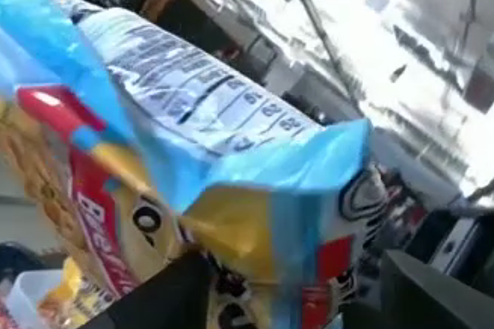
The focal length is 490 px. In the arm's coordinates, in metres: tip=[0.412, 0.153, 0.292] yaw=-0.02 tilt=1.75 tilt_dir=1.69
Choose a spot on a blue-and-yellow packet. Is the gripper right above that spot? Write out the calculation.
Blue-and-yellow packet: pixel (148, 141)
Where the gripper would land: (279, 302)
Error right in the picture ≈ -0.044 m
Error up in the picture ≈ -0.006 m (measured parallel to the ground, though from here the point appears above the landing spot)
Picture right, in the arm's axes = (cos(yaw), sin(yaw)) = (cos(-0.02), sin(-0.02)) = (1.000, -0.020)
Picture up, in the arm's axes = (-sin(yaw), cos(yaw)) = (0.020, 1.000)
Move = error right · picture right + error up · picture up = -0.044 · (1.000, -0.020) + (-0.006) · (0.020, 1.000) = (-0.044, -0.005) m
Goal = tip + move = (0.412, 0.153) + (-0.044, -0.005) = (0.368, 0.148) m
Distance to move = √((-0.044)² + (-0.005)²) = 0.044 m
Lined up (within 0.02 m)? 0.044 ≥ 0.02, so no
